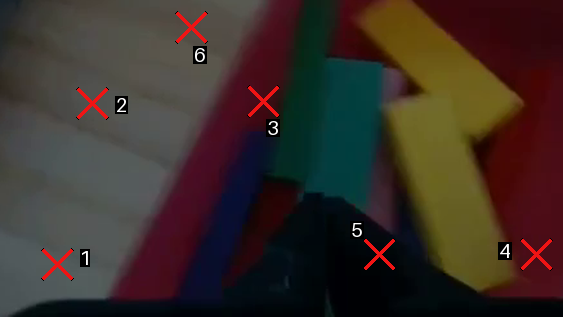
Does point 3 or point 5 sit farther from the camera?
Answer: point 3
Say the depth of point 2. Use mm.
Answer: 202
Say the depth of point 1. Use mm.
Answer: 195
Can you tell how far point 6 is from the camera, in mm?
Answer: 206
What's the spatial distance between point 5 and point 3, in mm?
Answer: 112
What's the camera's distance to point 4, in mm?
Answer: 149
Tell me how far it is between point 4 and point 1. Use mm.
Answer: 199
